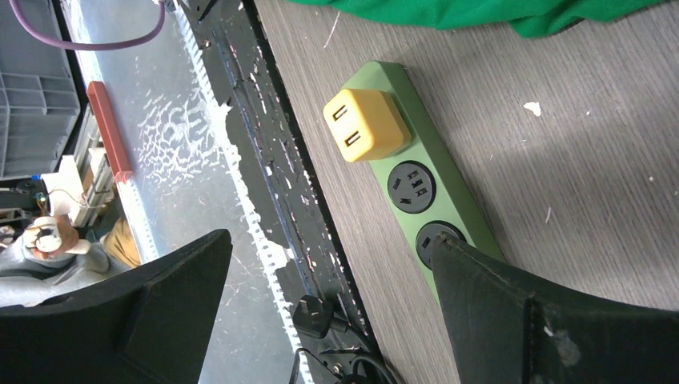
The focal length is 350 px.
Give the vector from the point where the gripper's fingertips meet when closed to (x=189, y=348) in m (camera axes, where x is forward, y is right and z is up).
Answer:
(-0.040, -0.043, -0.030)

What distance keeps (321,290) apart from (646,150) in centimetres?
28.2

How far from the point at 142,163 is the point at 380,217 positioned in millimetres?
521

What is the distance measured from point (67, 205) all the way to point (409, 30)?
3.348 ft

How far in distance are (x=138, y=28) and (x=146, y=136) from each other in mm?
172

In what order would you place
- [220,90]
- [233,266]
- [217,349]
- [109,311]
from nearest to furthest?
[109,311] → [220,90] → [233,266] → [217,349]

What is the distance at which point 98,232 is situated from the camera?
1.005 metres

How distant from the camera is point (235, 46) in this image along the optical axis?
0.386m

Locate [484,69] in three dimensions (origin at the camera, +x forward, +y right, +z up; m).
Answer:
(0.217, 0.095, 0.080)

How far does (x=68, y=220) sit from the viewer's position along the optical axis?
90.6 centimetres

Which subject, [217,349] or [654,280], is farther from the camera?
[217,349]

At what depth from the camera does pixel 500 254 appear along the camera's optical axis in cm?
22.8

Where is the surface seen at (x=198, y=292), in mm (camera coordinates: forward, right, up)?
(115, -46, -32)

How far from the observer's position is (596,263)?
196mm

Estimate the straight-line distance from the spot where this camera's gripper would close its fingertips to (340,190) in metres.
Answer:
0.171

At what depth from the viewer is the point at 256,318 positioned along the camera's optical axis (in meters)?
0.453

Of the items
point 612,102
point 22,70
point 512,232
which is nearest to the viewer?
point 612,102

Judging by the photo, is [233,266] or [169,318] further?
[233,266]

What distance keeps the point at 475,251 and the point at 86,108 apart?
98.6 centimetres

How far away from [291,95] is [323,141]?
6.1cm

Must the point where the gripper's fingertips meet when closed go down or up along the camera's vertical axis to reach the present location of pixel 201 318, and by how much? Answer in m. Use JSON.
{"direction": "down", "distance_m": 0.024}

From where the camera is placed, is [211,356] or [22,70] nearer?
[211,356]

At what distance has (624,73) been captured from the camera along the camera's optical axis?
17.3 centimetres

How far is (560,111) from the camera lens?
0.194m

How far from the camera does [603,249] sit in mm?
192

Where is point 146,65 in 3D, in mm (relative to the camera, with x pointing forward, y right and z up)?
(546, -299, 209)

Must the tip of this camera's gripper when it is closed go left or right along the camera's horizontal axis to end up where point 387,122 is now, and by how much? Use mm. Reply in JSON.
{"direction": "right", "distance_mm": 34}
